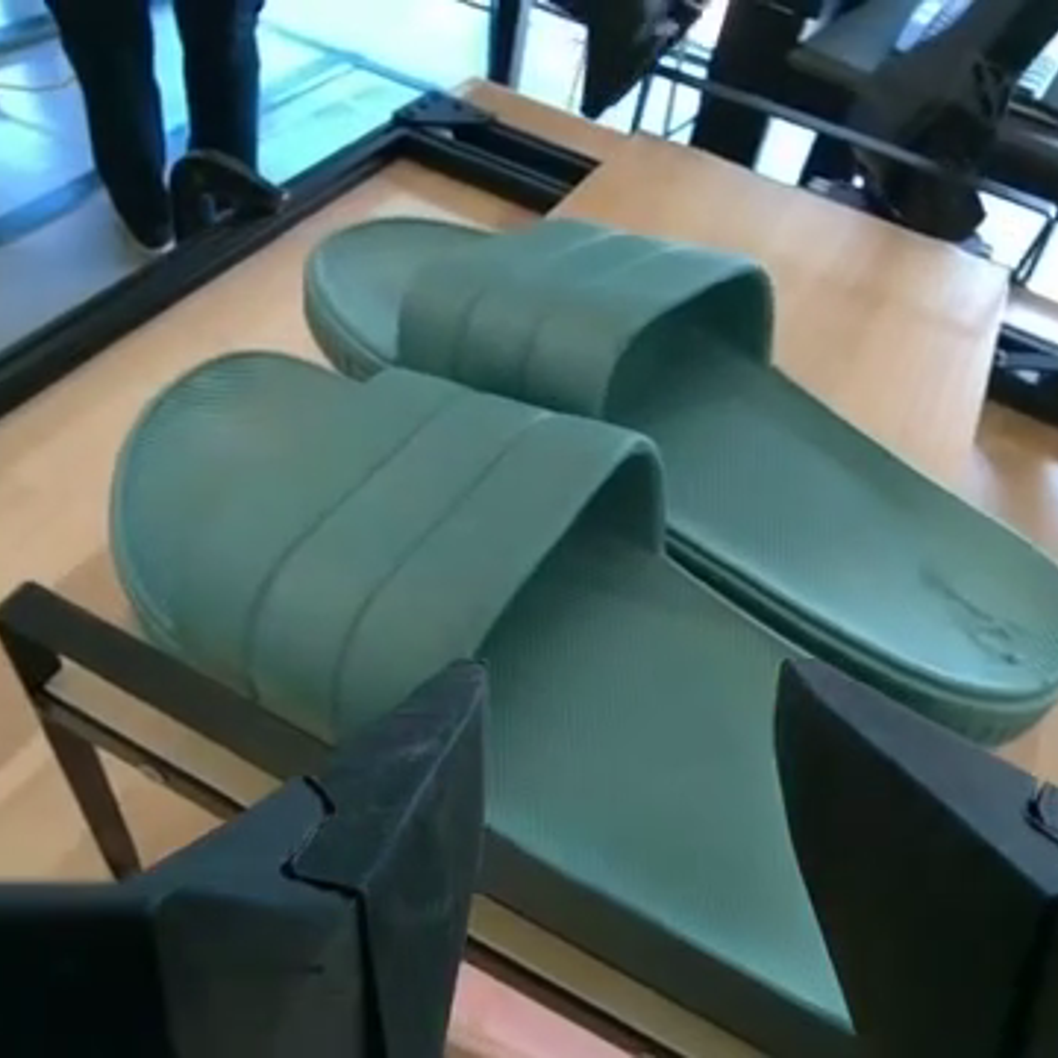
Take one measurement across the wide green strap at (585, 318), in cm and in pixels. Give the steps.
True size ≈ 11.9 cm
Edge pixels: (412, 281), (765, 358)
Apparent size = √((765 − 412)² + (358 − 281)²) = 361 px
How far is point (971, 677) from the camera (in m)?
0.248
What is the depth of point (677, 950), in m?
0.176
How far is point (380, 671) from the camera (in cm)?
19.2
